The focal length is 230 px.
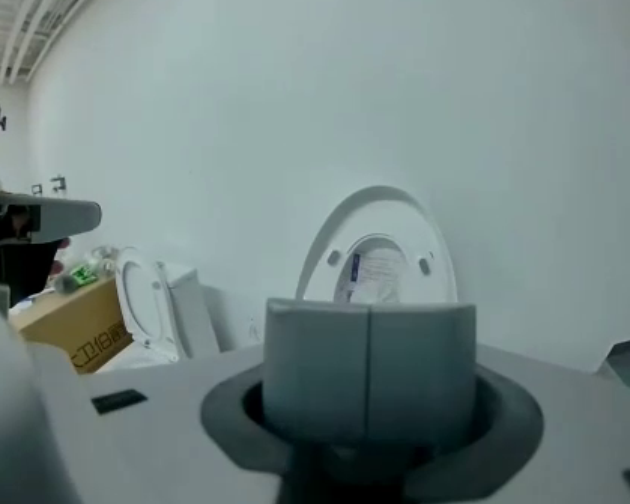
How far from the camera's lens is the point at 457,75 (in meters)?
0.41

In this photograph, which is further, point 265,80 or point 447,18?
point 265,80

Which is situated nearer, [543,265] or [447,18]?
[447,18]

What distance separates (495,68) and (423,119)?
10.52 inches

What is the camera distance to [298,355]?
6.9 cm

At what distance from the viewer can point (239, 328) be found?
3.301 feet

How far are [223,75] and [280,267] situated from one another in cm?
68.3

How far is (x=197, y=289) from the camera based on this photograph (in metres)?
0.84

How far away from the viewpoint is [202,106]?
0.71m

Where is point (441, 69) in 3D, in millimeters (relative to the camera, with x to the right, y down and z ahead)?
(310, -485, 422)

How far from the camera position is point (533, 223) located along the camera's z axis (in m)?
0.46

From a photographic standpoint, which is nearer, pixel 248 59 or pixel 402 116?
pixel 402 116

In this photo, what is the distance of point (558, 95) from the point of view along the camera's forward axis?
1.009 ft

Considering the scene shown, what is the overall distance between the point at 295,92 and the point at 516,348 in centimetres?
116.8

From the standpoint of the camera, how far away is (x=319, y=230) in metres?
0.58

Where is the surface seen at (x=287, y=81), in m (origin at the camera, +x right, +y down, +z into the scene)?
(-0.106, -0.495, 0.580)

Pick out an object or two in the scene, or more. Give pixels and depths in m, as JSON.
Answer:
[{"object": "lid", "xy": [379, 247], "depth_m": 0.583}]

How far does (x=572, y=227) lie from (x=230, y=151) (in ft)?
3.76
